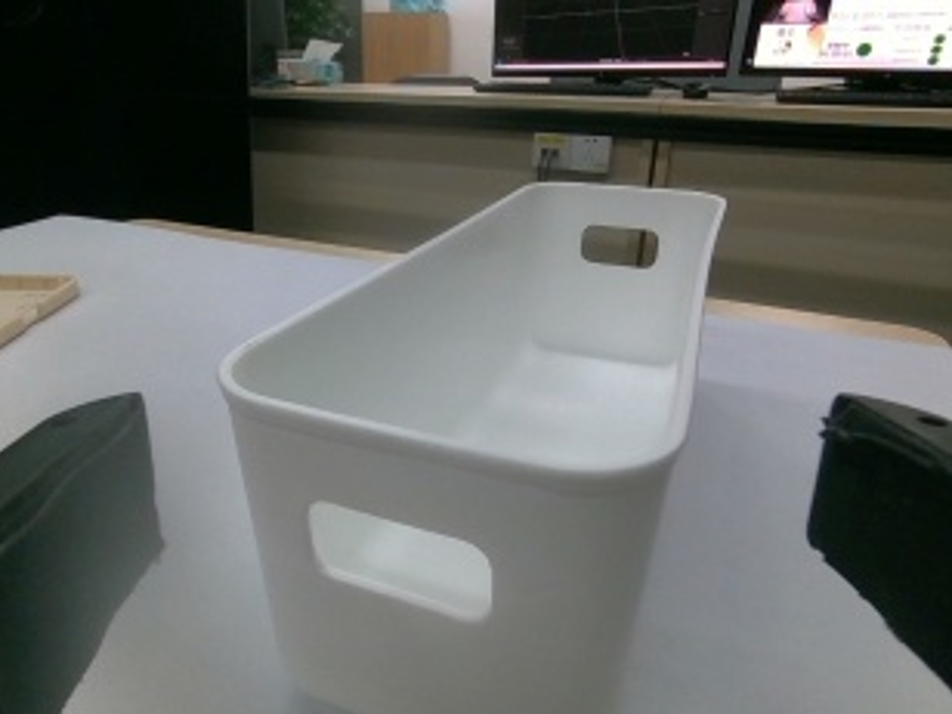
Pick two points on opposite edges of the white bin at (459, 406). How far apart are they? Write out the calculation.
Physical size ≈ 8.4 cm
Edge pixels: (232, 412), (662, 482)
Size in the image = sqrt((662 - 232)^2 + (482 - 412)^2) = 436 px
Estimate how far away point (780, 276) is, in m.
1.42
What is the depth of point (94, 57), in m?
1.47
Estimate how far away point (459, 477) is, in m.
0.12
